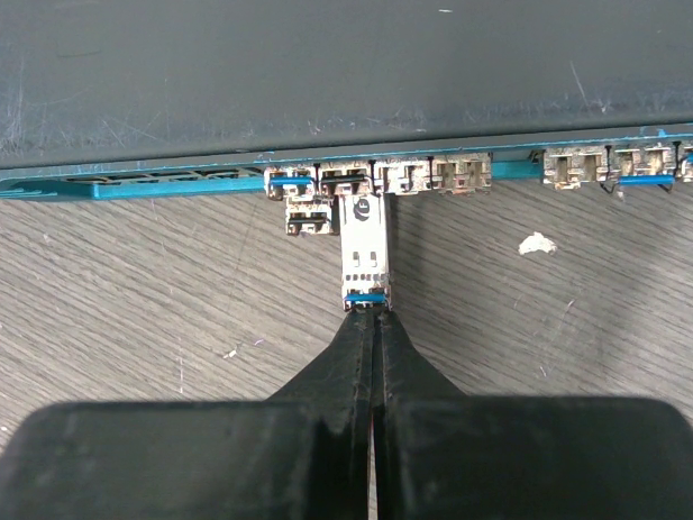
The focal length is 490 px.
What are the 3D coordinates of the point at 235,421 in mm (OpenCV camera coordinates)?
(-8, 11, 35)

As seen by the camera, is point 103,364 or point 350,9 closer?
point 350,9

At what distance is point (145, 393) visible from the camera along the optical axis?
176mm

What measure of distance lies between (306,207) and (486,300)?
0.060m

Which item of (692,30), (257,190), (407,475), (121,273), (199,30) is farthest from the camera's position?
(121,273)

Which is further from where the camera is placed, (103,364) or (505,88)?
(103,364)

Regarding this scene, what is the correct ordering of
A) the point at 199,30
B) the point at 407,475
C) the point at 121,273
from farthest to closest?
the point at 121,273, the point at 199,30, the point at 407,475

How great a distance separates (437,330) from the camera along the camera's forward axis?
147 millimetres

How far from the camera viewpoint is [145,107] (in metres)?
0.125

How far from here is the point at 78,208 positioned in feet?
0.590

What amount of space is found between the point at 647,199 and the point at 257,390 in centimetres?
13.4

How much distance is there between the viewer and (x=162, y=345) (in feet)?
0.568

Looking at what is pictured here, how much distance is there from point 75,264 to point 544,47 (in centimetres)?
16.7

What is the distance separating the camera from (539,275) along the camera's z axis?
0.139 metres

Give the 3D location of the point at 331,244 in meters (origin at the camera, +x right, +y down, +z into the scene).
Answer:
(-0.004, -0.005, 0.155)

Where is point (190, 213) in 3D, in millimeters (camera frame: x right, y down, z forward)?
(-52, -16, 168)

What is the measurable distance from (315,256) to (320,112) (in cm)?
5.4

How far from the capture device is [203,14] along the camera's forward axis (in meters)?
0.122

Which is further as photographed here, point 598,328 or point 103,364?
point 103,364

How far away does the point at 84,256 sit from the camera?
0.180 m

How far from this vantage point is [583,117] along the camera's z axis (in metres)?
0.101

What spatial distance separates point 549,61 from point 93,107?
11.2cm
